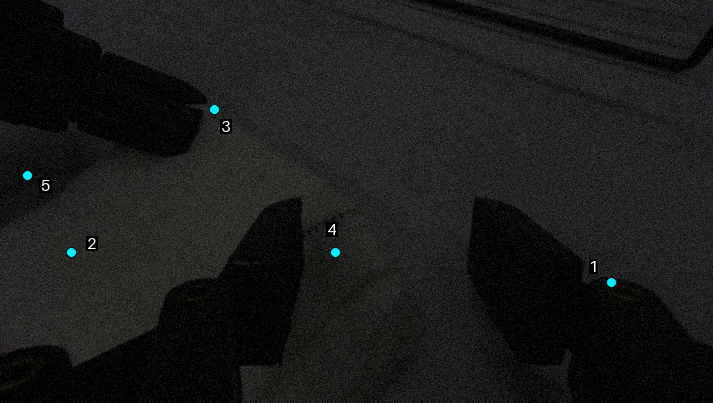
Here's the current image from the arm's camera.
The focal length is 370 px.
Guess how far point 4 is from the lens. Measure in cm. The camera is 9.3cm from point 4.
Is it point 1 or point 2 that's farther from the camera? Point 2.
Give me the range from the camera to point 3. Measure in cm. Approximately 17.7cm.
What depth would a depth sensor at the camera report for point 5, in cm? 17.9cm.
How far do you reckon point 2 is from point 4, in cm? Close to 9.7cm.
